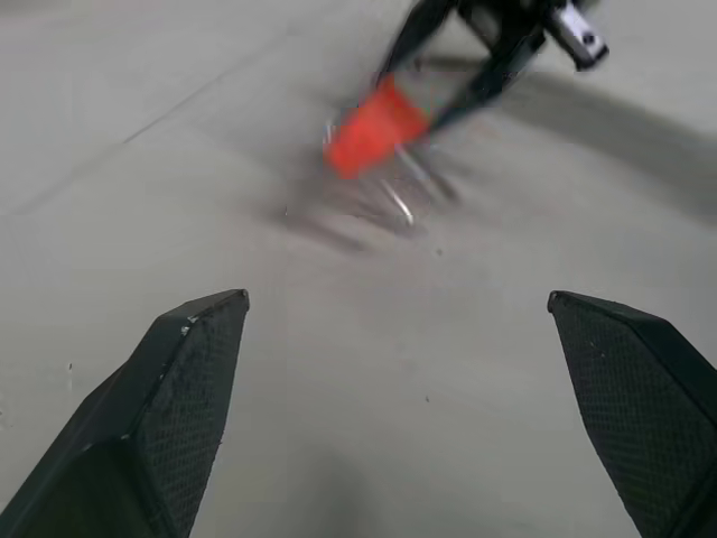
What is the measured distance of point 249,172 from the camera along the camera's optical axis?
0.752 feet

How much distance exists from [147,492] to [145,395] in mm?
12

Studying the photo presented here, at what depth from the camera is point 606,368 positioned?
0.080 meters

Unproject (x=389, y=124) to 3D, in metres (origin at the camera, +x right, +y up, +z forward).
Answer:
(0.013, 0.063, 0.192)

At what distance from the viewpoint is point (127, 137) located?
241 mm

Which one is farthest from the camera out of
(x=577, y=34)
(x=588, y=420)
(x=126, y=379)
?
(x=577, y=34)

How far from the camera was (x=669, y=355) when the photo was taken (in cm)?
6.7

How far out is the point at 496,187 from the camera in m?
0.234

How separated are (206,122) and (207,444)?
0.219 m

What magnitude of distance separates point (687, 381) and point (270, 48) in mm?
309

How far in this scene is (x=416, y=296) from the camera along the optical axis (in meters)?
0.191

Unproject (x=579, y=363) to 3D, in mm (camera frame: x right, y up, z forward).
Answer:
(45, -19, 89)

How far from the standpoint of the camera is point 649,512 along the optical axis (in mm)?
68

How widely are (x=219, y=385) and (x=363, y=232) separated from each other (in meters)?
0.138

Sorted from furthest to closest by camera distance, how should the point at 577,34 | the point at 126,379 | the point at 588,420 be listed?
the point at 577,34, the point at 588,420, the point at 126,379

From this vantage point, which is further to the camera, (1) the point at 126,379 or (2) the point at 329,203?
(2) the point at 329,203

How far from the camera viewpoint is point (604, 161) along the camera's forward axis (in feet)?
0.828

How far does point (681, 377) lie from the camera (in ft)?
0.206

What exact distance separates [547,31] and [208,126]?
0.186 m

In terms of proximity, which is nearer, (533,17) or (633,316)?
(633,316)

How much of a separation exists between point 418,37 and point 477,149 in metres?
0.067

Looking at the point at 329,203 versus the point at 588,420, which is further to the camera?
the point at 329,203

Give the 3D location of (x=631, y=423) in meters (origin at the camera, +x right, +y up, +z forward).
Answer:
(0.045, -0.025, 0.073)
